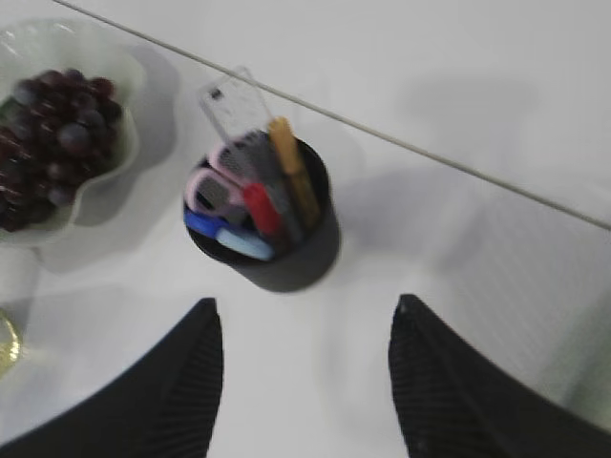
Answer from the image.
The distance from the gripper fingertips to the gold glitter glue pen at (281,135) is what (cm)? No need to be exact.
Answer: about 14 centimetres
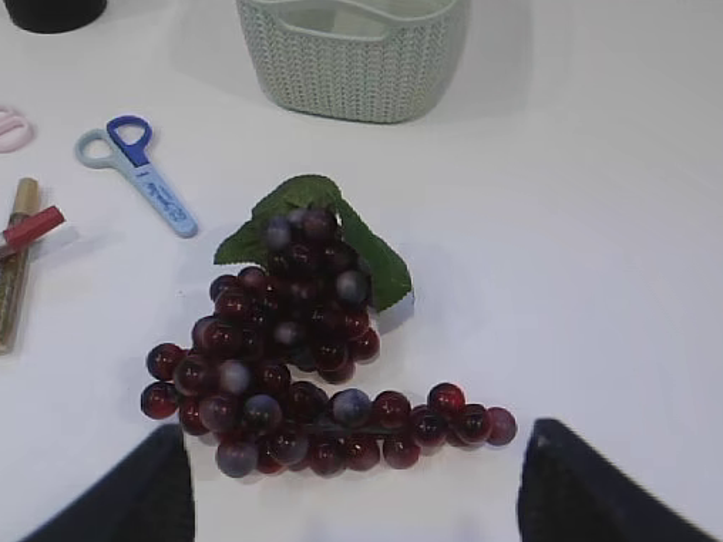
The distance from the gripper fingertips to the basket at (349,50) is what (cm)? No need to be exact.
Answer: about 38 centimetres
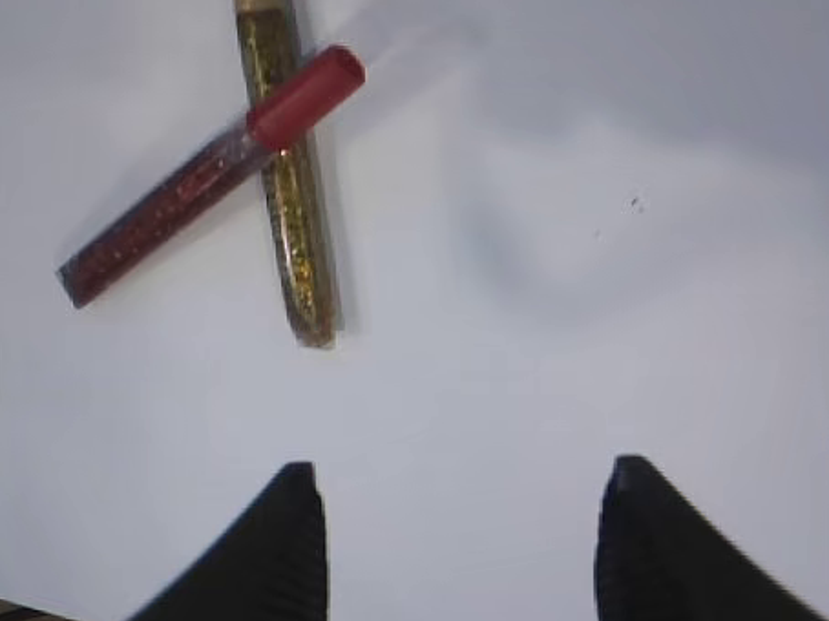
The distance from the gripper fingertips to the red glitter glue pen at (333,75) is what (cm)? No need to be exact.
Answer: about 13 centimetres
